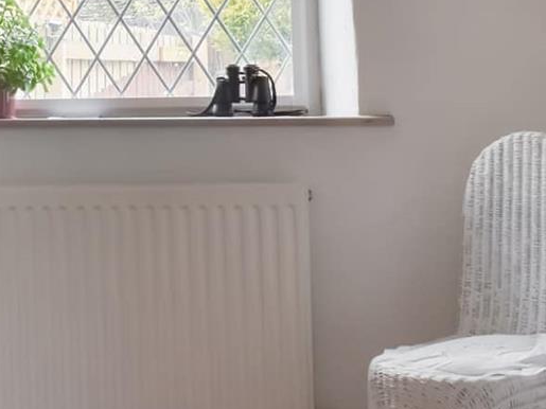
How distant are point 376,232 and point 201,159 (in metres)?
0.45

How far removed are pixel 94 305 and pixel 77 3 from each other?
2.81 feet

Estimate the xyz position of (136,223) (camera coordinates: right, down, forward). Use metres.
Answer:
(-0.31, 0.04, 2.11)

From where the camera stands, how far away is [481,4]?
210 cm

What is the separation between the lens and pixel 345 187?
84.5 inches

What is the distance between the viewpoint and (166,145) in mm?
2202

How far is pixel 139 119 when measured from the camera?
2.19 meters

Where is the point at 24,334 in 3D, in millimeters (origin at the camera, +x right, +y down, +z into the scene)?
(-572, 299, 2148)

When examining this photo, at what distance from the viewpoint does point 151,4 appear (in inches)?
97.4

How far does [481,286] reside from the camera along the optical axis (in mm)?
1924

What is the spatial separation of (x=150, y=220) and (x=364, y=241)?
0.50 metres

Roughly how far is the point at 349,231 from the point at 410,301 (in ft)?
0.71

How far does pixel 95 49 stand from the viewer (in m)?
2.49

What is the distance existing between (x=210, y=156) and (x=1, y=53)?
1.93 ft

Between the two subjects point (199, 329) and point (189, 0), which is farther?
point (189, 0)

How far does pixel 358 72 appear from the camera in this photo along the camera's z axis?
213 cm

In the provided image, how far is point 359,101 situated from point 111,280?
2.30 ft

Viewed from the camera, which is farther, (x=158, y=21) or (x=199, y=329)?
(x=158, y=21)

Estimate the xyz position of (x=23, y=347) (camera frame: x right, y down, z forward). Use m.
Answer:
(-0.57, 0.33, 2.15)

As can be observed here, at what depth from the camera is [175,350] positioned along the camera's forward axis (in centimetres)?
211
